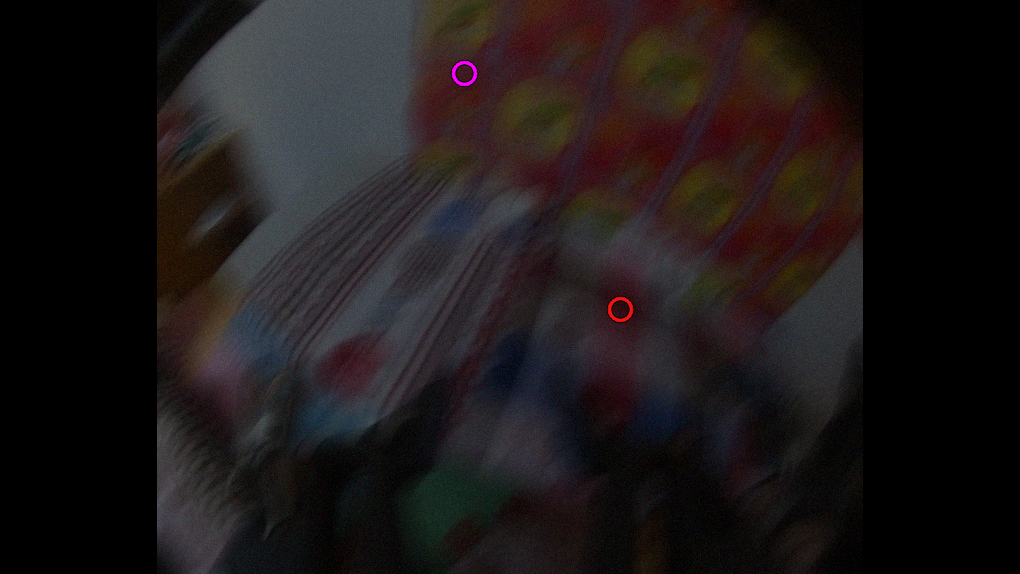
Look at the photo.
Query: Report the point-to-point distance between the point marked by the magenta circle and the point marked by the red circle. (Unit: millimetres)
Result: 420 mm
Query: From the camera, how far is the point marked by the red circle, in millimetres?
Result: 350 mm
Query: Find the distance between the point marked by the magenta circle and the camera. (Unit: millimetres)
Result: 298 mm
